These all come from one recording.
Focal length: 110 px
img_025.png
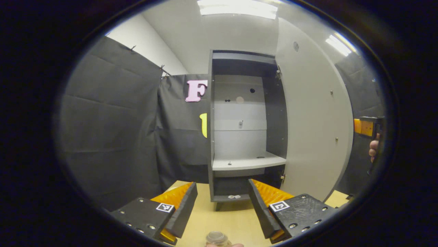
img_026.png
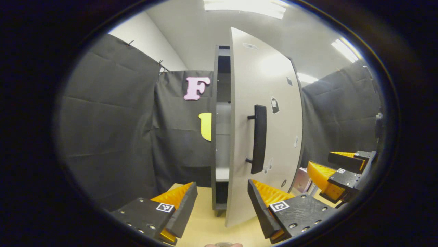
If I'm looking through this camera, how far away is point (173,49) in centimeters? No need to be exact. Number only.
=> 206
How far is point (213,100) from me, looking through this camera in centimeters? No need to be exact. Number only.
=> 37
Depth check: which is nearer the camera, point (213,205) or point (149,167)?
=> point (213,205)
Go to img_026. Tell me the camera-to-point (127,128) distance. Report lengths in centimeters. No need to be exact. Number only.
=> 70
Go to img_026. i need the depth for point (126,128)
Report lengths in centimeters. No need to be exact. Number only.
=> 69
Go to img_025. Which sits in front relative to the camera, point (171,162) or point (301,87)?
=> point (301,87)
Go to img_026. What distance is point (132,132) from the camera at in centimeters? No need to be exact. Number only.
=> 76
